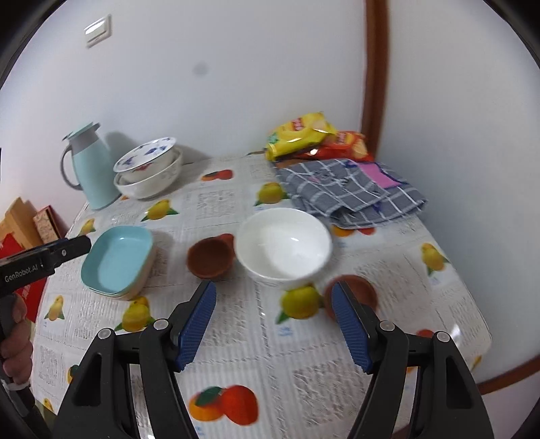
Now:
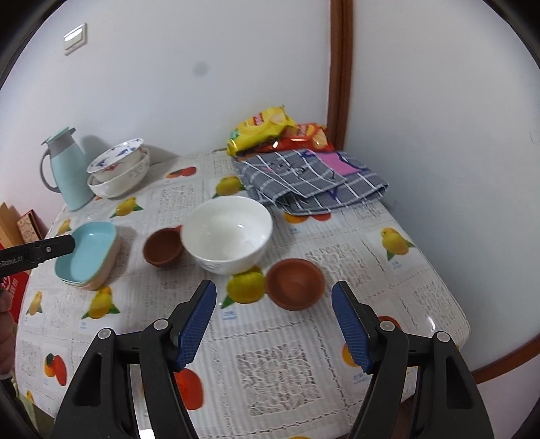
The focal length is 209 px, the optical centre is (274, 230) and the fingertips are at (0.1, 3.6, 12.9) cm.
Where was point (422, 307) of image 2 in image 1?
[455, 321]
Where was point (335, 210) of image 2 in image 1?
[379, 224]
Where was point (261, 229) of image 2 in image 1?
[316, 244]
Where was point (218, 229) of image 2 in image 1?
[270, 242]
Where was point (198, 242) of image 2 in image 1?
[251, 256]
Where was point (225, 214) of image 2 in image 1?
[277, 226]
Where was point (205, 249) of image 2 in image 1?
[259, 263]
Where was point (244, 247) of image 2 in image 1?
[301, 262]
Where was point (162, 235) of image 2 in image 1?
[207, 245]
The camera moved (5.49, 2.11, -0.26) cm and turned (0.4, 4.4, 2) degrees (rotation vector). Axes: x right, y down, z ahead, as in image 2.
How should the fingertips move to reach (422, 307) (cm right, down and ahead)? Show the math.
Same point in image 1: (455, 321)
Lens distortion: too large to triangulate
Depth by eye ~ 22.3 cm
Right of the camera ~ 20.8 cm
Down from the camera ~ 10.8 cm
Offset = (right, down, depth) - fingertips = (20.8, 10.8, 22.3) - (0.1, 3.6, 12.9) = (20.7, 7.2, 9.4) cm
Between the fingers? no
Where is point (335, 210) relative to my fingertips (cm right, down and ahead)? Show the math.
Same point in image 1: (379, 224)
Lens distortion: too large to triangulate
Depth by eye ~ 36.3 cm
Right of the camera ~ 11.1 cm
Down from the camera ~ -3.5 cm
Offset = (right, down, depth) - fingertips = (11.1, -3.5, 36.3) - (0.1, 3.6, 12.9) = (11.0, -7.1, 23.4) cm
Between the fingers? no
